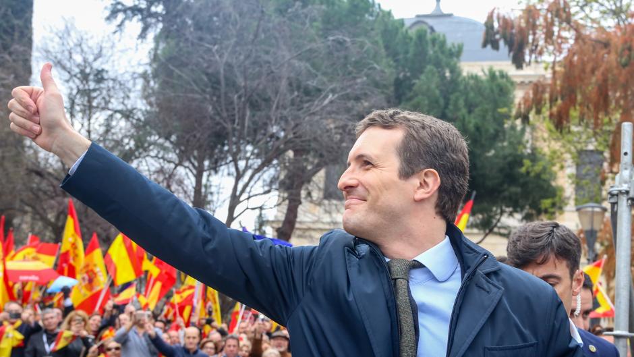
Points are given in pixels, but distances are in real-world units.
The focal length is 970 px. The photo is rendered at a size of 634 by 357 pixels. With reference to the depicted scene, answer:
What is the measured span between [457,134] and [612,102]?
15639 mm

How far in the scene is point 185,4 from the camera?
71.1 ft

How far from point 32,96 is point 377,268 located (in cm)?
106

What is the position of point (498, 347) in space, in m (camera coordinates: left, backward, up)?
(-0.48, -2.59, -0.45)

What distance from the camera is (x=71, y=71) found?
21078 millimetres

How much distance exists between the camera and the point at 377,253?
277cm

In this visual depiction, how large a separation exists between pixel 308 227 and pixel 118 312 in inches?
583

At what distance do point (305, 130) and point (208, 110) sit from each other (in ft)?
7.39

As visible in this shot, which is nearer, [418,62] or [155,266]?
[155,266]

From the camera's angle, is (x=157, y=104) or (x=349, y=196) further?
(x=157, y=104)

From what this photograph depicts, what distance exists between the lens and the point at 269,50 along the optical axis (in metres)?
21.0

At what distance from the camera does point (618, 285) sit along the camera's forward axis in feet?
15.7

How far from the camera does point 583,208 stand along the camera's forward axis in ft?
51.4

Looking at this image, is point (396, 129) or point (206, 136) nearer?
point (396, 129)

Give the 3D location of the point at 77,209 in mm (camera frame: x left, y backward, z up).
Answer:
(5851, -23844, -759)

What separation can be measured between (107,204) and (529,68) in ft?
143

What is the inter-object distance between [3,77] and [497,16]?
11589 mm

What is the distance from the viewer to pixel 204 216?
2736 millimetres

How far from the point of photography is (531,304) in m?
2.74

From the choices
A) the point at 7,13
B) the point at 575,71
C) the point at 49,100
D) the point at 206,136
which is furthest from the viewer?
the point at 7,13

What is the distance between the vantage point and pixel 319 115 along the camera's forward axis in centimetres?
2117

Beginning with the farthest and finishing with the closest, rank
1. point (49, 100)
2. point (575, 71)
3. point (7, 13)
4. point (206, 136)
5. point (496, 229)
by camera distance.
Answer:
1. point (496, 229)
2. point (7, 13)
3. point (206, 136)
4. point (575, 71)
5. point (49, 100)

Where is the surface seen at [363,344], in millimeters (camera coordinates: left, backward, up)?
(-125, -2602, -443)
